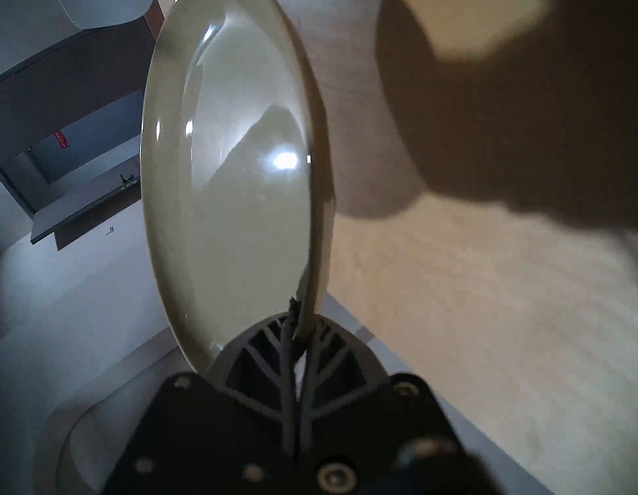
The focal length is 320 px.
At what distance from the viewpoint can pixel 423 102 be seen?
14.8 centimetres

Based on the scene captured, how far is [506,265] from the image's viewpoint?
166 millimetres

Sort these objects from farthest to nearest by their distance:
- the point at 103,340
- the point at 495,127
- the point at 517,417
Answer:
the point at 103,340 > the point at 517,417 > the point at 495,127

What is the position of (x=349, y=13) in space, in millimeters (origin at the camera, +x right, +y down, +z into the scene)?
(16, -118, 147)

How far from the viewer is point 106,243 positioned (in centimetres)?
265.2

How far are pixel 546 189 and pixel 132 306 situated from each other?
6.960 ft

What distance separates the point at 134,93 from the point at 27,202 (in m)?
2.437

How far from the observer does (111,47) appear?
8.585 feet

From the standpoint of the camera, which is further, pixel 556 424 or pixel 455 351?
pixel 455 351

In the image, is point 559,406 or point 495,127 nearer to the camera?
point 495,127

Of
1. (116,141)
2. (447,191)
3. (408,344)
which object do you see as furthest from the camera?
(116,141)

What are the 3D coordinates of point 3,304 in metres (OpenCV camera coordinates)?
(-2.861, 0.558, 2.348)

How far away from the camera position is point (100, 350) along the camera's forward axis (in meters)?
1.636

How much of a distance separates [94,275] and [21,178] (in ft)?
10.142

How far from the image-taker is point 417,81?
0.143 meters

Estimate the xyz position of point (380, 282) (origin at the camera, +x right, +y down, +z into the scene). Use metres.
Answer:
(0.057, 0.033, 0.298)

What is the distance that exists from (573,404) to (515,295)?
0.087 metres

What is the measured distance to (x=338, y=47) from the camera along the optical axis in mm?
166

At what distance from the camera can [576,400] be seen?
17.2cm

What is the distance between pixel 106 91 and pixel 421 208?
147.40 inches

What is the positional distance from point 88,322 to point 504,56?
7.567ft

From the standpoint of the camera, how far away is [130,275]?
2.012 m

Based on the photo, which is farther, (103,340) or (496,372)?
(103,340)
